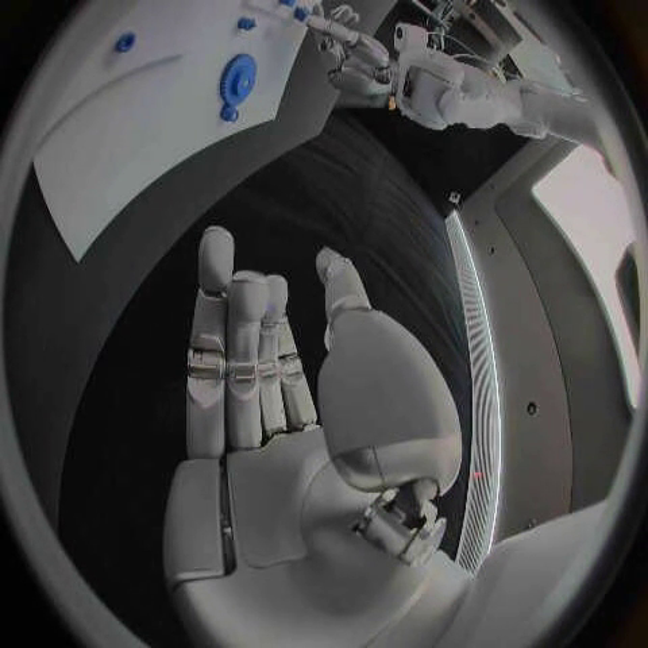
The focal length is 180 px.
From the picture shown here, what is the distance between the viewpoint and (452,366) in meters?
1.09

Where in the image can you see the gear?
(238, 81)

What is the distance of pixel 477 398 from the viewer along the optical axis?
3.441ft

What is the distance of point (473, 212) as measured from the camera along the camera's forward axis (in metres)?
1.88

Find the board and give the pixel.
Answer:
(150, 122)

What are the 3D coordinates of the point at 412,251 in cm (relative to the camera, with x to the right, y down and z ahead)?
(74.6, -46.1, 129.5)

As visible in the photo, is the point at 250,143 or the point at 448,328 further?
the point at 448,328

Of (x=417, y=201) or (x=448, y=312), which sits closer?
(x=448, y=312)

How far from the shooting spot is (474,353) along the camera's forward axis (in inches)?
48.63

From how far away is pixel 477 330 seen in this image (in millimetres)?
1301

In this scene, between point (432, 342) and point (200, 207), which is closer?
point (200, 207)

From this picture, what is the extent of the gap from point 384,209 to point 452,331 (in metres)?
0.96

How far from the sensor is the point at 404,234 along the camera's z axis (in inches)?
52.37

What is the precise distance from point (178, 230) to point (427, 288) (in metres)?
1.45

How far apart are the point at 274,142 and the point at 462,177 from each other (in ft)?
10.27

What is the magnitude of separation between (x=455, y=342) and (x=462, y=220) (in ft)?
6.24

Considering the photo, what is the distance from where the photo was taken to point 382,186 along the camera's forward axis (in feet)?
4.78

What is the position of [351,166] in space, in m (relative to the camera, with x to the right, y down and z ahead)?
(0.279, -1.062, 1.308)

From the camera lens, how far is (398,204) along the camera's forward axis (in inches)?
58.87
